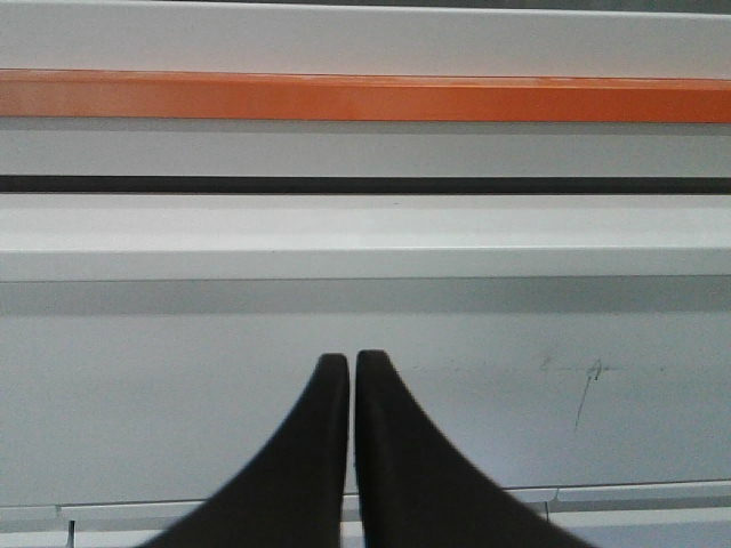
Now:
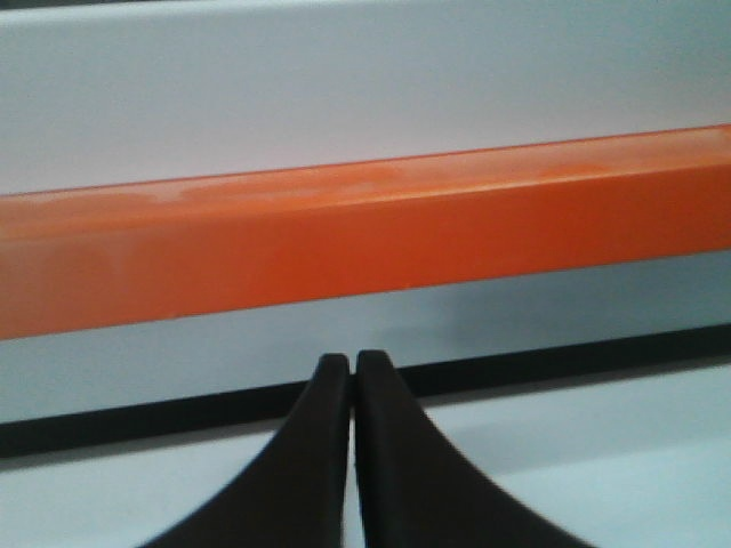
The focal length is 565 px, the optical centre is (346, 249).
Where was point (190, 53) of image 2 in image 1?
[331, 18]
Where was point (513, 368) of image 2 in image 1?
[452, 183]
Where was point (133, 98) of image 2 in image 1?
[307, 34]
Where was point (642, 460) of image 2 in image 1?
[499, 216]
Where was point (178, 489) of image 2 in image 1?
[299, 204]
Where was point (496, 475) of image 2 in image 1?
[434, 215]
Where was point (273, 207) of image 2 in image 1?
[356, 79]
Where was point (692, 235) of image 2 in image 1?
[525, 115]
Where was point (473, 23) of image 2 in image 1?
[441, 17]
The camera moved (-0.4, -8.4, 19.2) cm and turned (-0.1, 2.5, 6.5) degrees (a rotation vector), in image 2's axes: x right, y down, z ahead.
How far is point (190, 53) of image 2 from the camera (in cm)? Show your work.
In image 1: (331, 18)
Lens distortion: small
Corrected for the turn = (331, 18) rotated by (0.1, -2.5, -6.5) degrees = (280, 21)
Shift in x = 280 − 190 = 90 px
Pixels from centre = 280 − 346 = -66 px
Depth = (focal length × move right − pixels from centre × move ahead) / shift = (565 × (-0.4) − (-66) × 19.2) / 90 = (-226 − (-1267.2)) / 90 = 1041.2 / 90 = 11.6 cm
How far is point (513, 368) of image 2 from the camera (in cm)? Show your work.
In image 1: (452, 183)
Lens distortion: small
Corrected for the turn = (452, 183) rotated by (0.1, -2.5, -6.5) degrees = (419, 172)
Shift in y = 172 − 368 = -196 px
Pixels from centre = 172 − 249 = -77 px
Depth = (focal length × move down − pixels from centre × move ahead) / shift = (565 × (-8.4) − (-77) × 19.2) / (-196) = (-4746 − (-1478.4)) / (-196) = -3267.6 / (-196) = 16.7 cm
